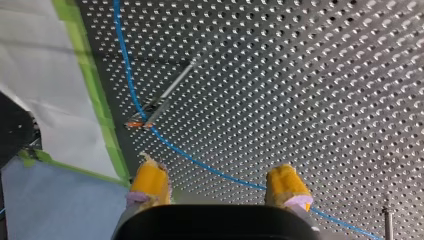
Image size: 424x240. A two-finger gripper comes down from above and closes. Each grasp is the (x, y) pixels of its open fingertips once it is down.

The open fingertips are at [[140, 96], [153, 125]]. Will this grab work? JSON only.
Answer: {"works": true}

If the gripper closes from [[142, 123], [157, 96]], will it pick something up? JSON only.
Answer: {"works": true}

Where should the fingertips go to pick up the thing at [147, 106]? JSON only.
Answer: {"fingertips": [[138, 93], [156, 127]]}

